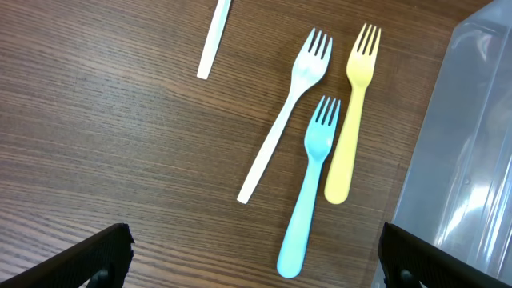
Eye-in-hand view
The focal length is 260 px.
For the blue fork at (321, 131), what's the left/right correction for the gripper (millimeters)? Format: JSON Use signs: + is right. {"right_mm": 58}
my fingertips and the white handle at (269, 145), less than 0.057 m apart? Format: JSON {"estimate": false}
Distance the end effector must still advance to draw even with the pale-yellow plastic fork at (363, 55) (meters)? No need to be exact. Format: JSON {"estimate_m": 0.18}
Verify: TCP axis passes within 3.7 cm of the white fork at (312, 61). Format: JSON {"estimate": false}
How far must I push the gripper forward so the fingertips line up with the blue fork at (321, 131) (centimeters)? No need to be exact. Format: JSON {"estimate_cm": 14}
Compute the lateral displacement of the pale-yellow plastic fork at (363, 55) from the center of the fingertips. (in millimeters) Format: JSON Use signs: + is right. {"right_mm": 98}
